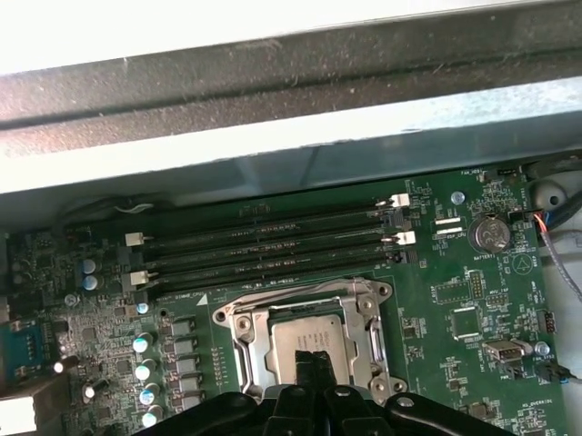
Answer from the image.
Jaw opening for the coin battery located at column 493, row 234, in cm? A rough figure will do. 2 centimetres
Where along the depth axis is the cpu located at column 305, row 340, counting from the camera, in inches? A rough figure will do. 8 inches
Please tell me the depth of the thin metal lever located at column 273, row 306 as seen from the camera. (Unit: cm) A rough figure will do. 20 centimetres
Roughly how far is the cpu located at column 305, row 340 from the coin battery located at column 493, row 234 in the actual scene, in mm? 123 millimetres
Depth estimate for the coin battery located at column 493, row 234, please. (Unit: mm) 204 millimetres
